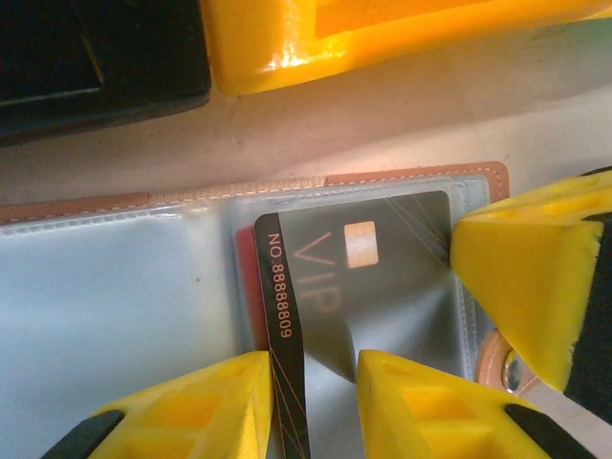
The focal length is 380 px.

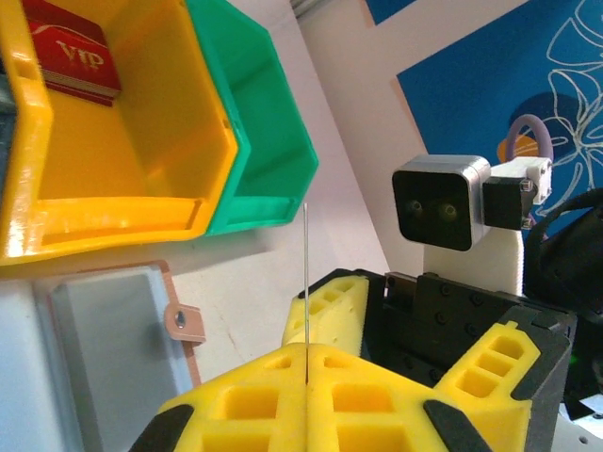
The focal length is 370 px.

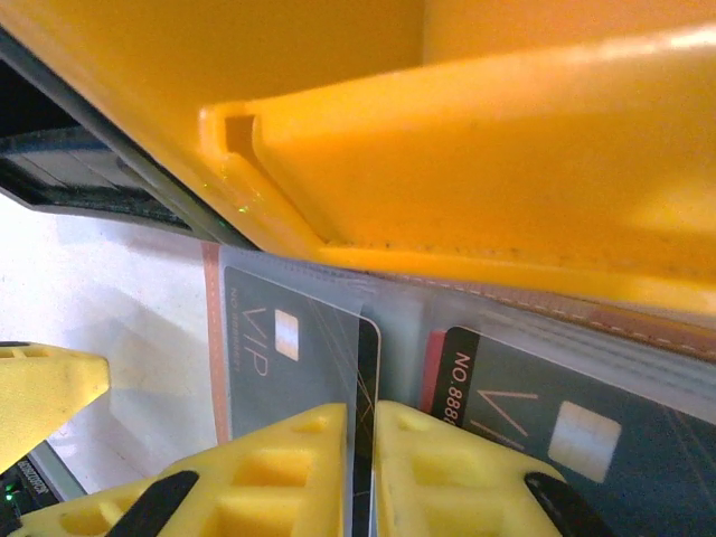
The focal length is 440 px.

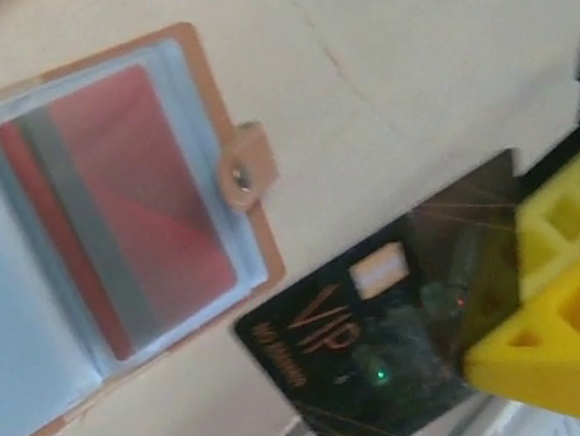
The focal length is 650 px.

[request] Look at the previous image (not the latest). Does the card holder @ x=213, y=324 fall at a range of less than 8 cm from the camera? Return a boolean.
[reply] false
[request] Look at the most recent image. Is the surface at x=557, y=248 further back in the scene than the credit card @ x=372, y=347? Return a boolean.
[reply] true
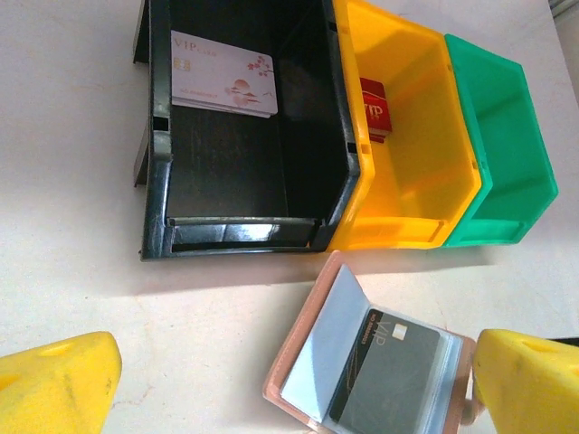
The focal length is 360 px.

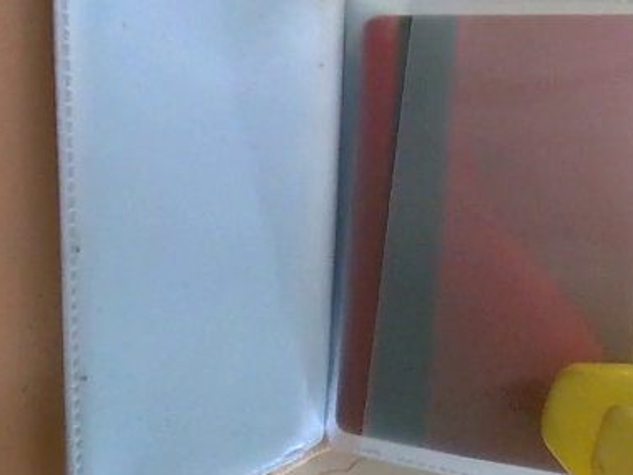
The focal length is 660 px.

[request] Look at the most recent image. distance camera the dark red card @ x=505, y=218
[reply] Its depth is about 11.8 cm.
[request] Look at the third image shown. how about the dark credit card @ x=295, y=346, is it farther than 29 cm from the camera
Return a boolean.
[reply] false
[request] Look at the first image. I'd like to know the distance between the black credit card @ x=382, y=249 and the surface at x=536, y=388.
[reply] roughly 8.2 cm
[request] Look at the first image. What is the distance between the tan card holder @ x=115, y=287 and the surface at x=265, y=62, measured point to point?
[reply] Best guess: 5.6 cm.
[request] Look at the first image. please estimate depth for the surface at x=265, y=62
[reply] 5.8 cm from the camera.
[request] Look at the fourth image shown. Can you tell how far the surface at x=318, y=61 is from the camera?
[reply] It's about 27.2 cm away.
